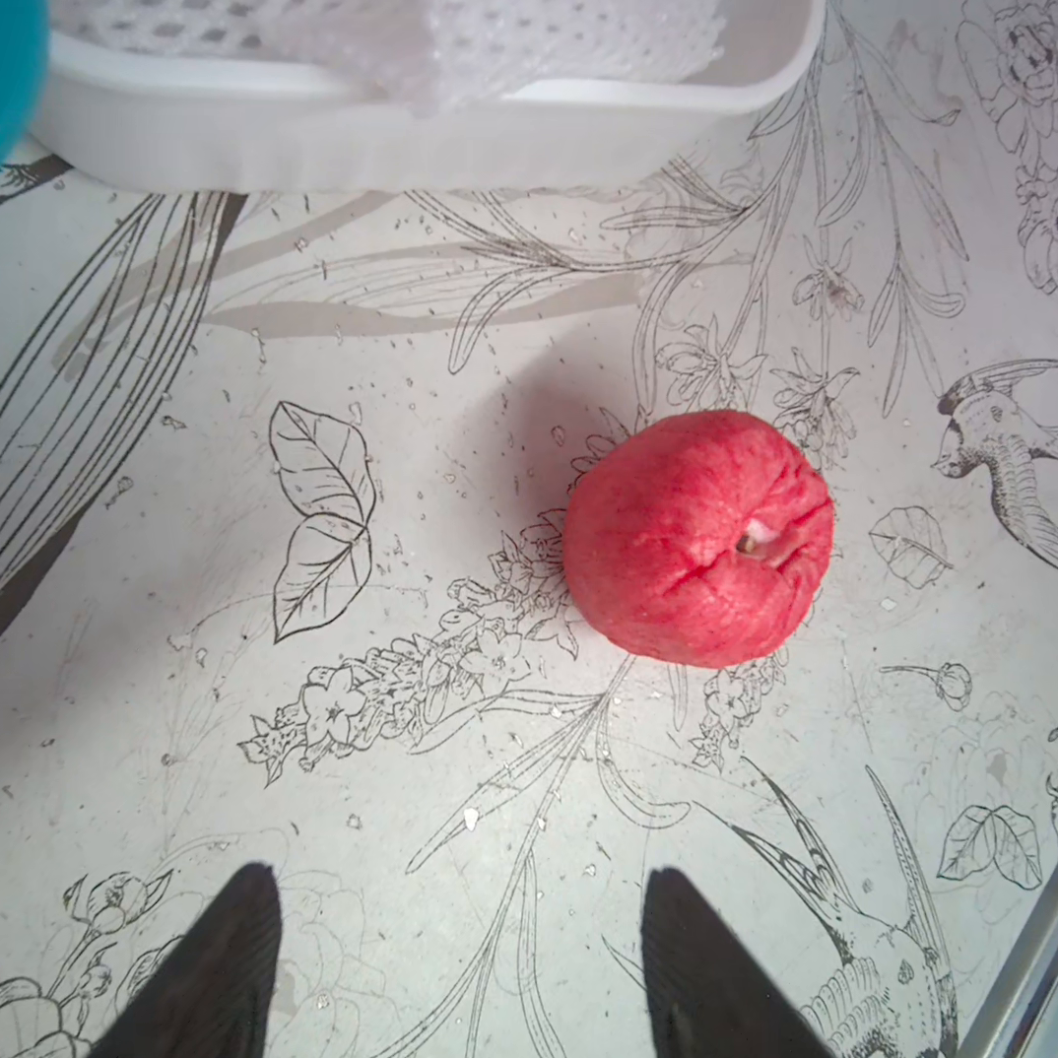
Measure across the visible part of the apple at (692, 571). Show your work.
Actual span ≈ 6.5 cm
Edges: (679, 664), (717, 410)
Apparent span = sqrt((717 - 679)^2 + (664 - 410)^2) = 257 px
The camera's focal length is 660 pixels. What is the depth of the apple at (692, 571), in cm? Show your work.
Depth = focal length * actual span / apparent span = 660 * 6.5 / 257 = 16.7 cm
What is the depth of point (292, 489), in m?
0.197
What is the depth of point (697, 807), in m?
0.236
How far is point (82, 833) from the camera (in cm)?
17.1
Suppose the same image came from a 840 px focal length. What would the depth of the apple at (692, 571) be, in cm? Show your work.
Depth = focal length * actual span / apparent span = 840 * 6.5 / 257 = 21.2 cm
